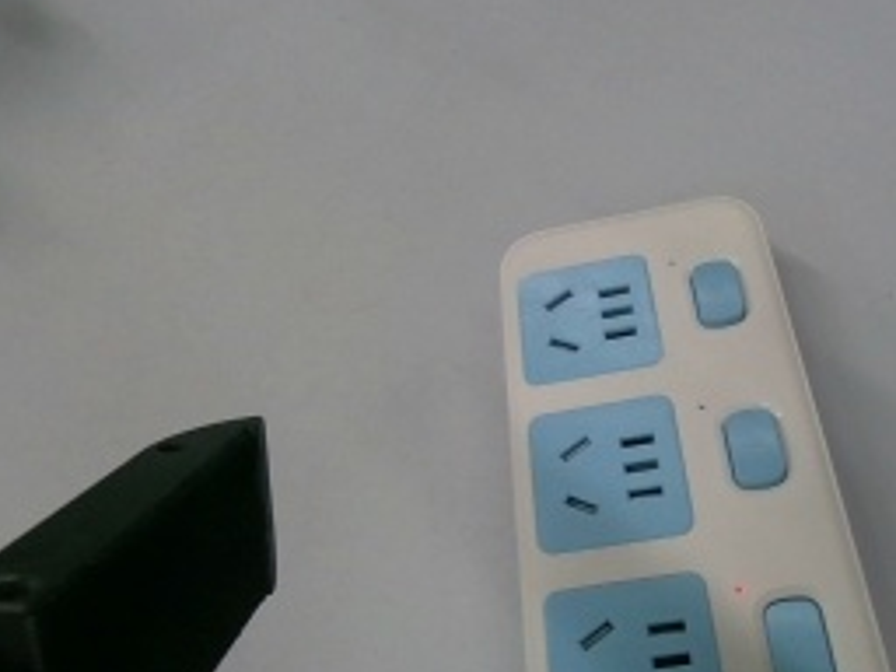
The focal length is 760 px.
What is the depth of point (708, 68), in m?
0.264
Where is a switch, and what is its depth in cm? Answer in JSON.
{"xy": [799, 645], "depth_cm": 14.6}
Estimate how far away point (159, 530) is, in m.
0.061
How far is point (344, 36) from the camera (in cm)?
31.5
